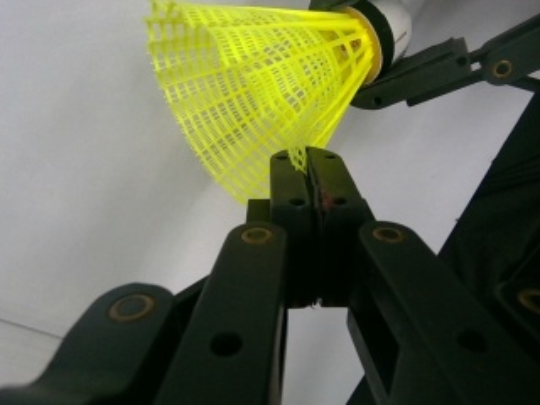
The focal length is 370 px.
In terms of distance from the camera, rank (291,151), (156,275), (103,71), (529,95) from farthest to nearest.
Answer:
(529,95) → (156,275) → (103,71) → (291,151)

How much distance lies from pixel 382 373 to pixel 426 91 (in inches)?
3.66

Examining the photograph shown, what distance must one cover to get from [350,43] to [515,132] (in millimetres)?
222

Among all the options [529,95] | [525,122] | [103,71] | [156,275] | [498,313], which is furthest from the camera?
[525,122]

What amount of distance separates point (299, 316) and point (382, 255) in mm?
131

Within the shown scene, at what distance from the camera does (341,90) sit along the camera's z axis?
113 millimetres

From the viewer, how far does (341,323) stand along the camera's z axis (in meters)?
0.196

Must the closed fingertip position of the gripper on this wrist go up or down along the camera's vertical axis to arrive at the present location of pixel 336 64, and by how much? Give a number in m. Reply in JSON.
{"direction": "up", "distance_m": 0.037}

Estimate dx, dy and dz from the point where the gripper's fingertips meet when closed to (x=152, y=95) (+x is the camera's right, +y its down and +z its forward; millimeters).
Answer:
(-57, -40, 45)

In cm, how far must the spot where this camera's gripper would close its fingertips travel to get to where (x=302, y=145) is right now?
1.3

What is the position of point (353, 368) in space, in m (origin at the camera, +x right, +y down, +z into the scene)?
(0.047, 0.094, 0.204)

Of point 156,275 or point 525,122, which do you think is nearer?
point 156,275

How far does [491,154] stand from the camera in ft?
0.634

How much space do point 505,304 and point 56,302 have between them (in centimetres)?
17.0

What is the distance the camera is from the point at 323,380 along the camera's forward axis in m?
0.202

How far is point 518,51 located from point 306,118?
0.214 ft

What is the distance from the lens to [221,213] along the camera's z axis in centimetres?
16.9

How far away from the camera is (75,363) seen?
5.0 cm

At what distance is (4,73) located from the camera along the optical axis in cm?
14.0

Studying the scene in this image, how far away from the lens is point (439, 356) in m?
0.047

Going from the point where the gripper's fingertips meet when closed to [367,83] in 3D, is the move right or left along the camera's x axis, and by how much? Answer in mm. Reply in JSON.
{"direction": "right", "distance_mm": 24}

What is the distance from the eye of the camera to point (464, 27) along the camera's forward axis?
0.574 ft

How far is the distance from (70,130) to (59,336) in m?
0.091

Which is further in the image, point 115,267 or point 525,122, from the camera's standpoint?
point 525,122

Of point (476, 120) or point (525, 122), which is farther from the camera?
point (525, 122)

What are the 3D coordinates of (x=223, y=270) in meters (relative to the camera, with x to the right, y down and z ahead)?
(-0.008, 0.012, 0.067)

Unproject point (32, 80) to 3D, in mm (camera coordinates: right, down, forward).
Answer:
(-90, -47, 142)
